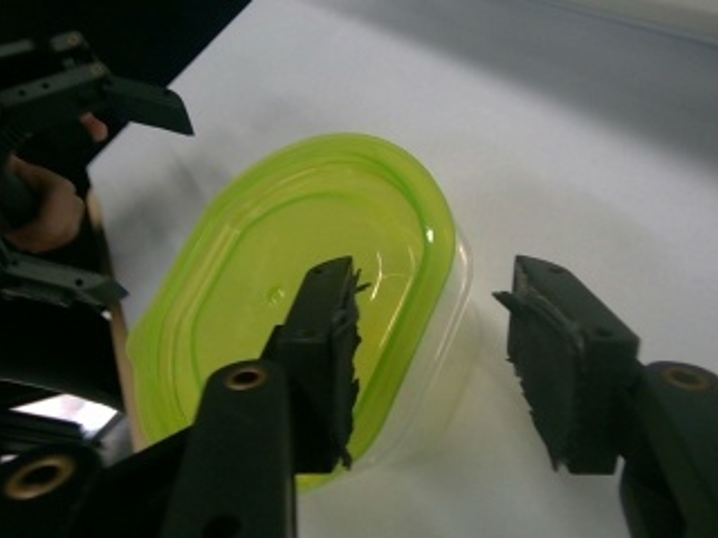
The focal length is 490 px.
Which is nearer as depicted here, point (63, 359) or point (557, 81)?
point (557, 81)

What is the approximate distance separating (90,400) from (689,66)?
52.3 centimetres

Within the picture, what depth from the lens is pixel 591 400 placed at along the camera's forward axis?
71mm

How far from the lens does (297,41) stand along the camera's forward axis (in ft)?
1.06

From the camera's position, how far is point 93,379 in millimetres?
457

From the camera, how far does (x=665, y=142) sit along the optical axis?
0.505ft

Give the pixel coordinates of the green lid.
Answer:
[277,279]

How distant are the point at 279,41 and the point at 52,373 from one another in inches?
13.06

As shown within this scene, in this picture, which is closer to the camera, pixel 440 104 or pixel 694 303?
pixel 694 303

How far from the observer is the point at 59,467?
59mm

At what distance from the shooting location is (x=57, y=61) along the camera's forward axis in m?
0.24

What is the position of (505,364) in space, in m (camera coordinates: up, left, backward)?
(-0.031, -0.047, -0.153)

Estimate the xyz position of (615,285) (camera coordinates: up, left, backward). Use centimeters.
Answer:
(-0.5, -7.9, -14.4)

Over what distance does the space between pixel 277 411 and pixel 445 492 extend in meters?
0.10

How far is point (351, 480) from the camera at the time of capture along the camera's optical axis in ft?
0.55

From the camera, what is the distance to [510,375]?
0.15 meters

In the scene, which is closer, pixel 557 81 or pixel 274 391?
pixel 274 391

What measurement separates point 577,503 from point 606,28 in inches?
6.90
